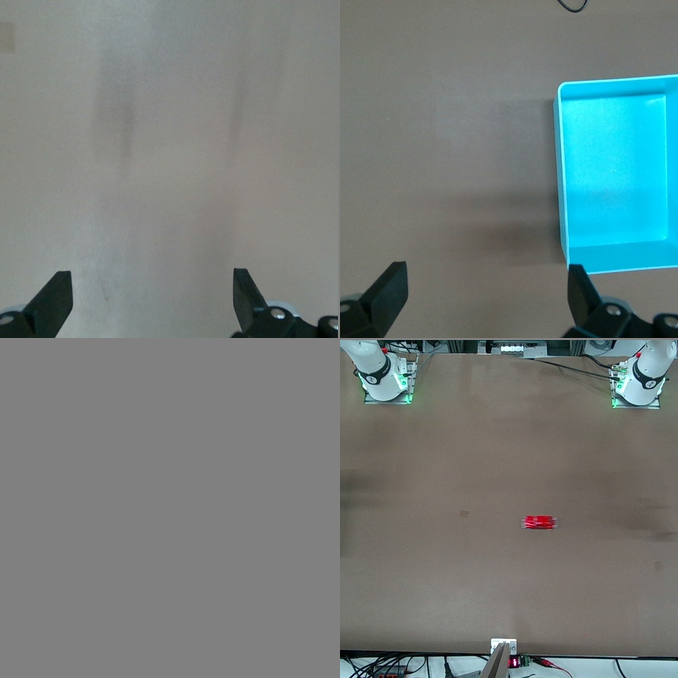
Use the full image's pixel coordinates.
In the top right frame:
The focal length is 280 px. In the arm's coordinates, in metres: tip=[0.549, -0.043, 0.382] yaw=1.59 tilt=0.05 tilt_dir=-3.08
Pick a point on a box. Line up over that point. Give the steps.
Box: pixel (613, 176)
Going straight down, the gripper lands at: (501, 188)
Gap right in the image ≈ 0.224 m
Gap up in the image ≈ 0.021 m
Image right, in the arm's axes = (cos(yaw), sin(yaw)) = (cos(1.59), sin(1.59)) = (-0.019, 1.000)
Image up, in the arm's axes = (-sin(yaw), cos(yaw)) = (-1.000, -0.019)
Move = gap right × image right + gap up × image up = 0.224 × (-0.019, 1.000) + 0.021 × (-1.000, -0.019) = (-0.025, 0.224) m
Target = tip + move = (0.549, -0.043) + (-0.025, 0.224) = (0.524, 0.181) m
Length of the move = √((-0.025)² + 0.224²) = 0.225 m
Already lined up (within 0.02 m)? 0.225 ≥ 0.02, so no
